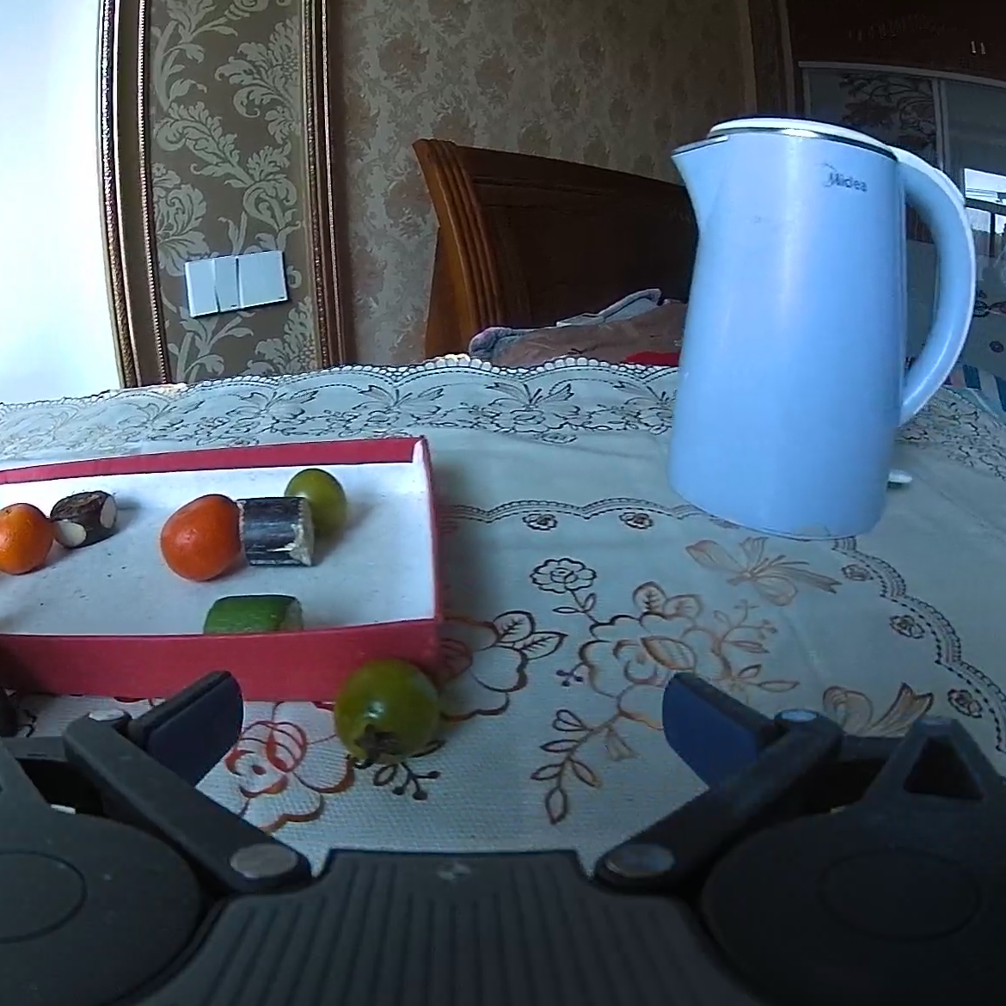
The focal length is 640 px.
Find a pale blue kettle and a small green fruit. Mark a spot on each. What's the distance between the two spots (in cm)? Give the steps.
Pale blue kettle: pixel (806, 337), depth ≈ 29.0 cm
Small green fruit: pixel (383, 710), depth ≈ 18.4 cm
Offset across the image ≈ 25.7 cm
Depth offset = 29.0 - 18.4 = 10.6 cm
Distance = √(offset across the image² + depth offset²) = √(25.7² + 10.6²) = 27.8 cm
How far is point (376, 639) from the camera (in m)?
0.206
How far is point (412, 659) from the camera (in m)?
0.211
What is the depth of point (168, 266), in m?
0.858
